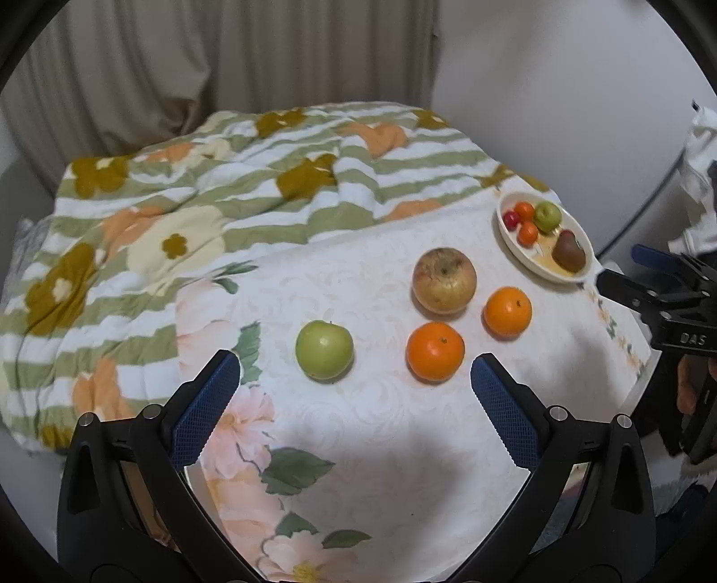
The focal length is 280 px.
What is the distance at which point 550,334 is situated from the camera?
28.9 centimetres

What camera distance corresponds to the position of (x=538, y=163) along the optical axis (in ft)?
2.716

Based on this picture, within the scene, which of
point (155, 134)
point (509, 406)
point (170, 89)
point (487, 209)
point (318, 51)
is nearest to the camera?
point (509, 406)

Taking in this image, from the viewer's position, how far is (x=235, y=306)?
0.974 ft

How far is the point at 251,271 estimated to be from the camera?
330 millimetres

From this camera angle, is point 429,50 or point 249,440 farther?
point 429,50

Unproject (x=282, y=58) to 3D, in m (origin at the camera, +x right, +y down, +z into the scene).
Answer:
(-0.337, -0.984, 0.937)

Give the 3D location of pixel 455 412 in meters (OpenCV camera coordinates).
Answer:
(0.099, 0.137, 0.238)

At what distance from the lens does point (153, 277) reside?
20.45 inches

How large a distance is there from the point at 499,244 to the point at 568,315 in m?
0.153

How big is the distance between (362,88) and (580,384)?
4.929 feet

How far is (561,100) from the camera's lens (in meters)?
0.603

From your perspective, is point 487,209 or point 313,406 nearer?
point 313,406

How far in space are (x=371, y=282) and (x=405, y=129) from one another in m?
0.828

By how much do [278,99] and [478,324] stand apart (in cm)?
132.8

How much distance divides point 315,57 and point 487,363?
4.549 feet

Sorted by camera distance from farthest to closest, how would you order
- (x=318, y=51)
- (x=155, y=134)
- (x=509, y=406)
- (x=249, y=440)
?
(x=318, y=51), (x=155, y=134), (x=249, y=440), (x=509, y=406)

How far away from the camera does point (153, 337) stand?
1.467 ft

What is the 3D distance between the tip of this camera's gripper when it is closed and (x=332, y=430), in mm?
148

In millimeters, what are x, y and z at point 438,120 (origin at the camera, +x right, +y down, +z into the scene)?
(353, -669, 1030)

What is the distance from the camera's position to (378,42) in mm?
1016

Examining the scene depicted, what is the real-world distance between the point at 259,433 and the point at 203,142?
1.002 metres

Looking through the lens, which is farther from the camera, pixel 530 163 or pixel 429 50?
pixel 429 50

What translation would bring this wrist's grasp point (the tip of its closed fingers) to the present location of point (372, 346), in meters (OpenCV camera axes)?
(0.016, 0.039, 0.150)

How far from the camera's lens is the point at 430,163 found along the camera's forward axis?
2.725 ft

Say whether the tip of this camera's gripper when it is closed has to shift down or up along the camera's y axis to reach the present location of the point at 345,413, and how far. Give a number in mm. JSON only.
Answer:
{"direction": "down", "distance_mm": 96}

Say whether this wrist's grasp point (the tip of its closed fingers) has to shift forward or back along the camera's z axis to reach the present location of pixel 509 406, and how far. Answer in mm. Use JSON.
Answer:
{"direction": "back", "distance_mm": 56}
